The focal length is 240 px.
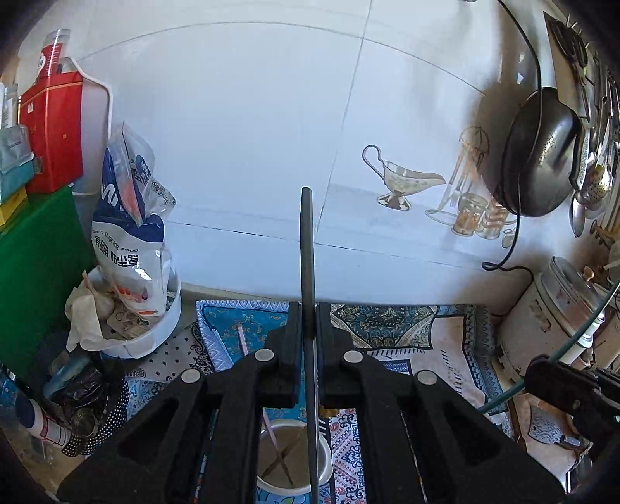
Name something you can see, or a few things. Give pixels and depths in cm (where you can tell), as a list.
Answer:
- white bowl (154,333): 24.5 cm
- pink chopstick (243,341)
- white cup (325,449): 18.2 cm
- dark grey chopstick (307,248): 13.5 cm
- green board (35,271)
- rice cooker (550,321)

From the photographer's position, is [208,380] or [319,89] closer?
[208,380]

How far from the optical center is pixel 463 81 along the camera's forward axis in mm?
208

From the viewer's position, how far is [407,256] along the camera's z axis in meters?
0.371

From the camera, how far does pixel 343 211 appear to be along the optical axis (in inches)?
12.75

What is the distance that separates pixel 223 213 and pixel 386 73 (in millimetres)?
285

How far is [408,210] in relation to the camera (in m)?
0.323

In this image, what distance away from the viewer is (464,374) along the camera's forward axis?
1.228 ft

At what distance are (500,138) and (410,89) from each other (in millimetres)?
172

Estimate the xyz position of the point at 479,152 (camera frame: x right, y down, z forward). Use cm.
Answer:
(24.9, -14.4, 26.5)

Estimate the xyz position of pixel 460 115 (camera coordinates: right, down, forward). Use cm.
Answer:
(20.3, -18.2, 23.8)

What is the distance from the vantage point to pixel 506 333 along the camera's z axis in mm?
402

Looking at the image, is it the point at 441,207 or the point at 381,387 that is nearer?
the point at 381,387

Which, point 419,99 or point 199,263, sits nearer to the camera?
point 419,99

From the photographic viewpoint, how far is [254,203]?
0.314m

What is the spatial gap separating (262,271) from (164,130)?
0.264 m

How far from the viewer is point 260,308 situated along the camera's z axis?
39.2cm

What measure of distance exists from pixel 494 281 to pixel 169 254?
61.4 cm
